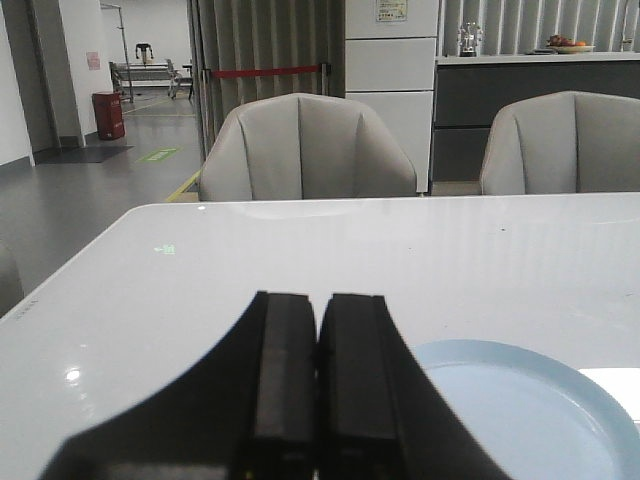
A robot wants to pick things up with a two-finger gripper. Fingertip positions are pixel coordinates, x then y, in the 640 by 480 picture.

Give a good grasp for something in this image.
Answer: [[544, 388], [558, 358]]

